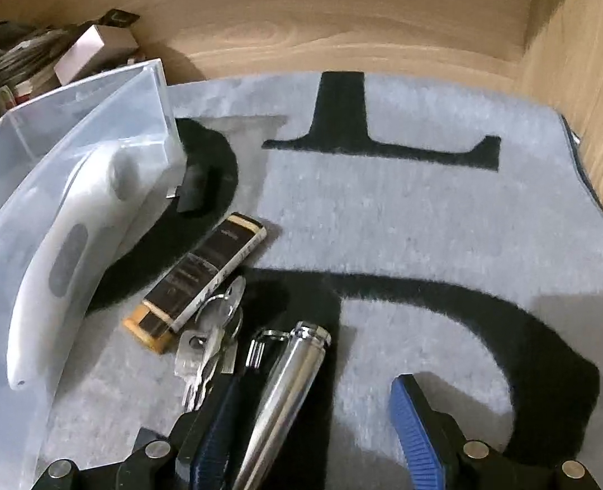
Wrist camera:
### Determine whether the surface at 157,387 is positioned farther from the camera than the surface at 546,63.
nope

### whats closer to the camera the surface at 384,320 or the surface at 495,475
the surface at 495,475

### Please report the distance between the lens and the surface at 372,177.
20.2cm

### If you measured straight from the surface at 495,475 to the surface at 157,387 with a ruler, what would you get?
12.1cm

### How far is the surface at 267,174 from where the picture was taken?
20.9cm

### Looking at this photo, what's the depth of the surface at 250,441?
9.5cm

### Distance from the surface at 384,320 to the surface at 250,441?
7.2cm

